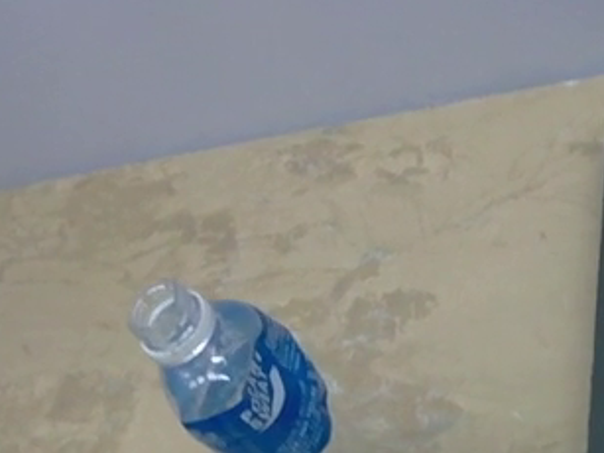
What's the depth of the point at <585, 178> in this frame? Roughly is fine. 56 centimetres
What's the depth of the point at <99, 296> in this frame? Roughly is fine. 66 centimetres
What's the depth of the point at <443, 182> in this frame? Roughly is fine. 61 centimetres
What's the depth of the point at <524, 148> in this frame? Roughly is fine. 60 centimetres
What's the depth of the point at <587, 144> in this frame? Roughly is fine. 58 centimetres
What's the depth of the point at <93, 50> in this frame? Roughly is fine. 68 centimetres
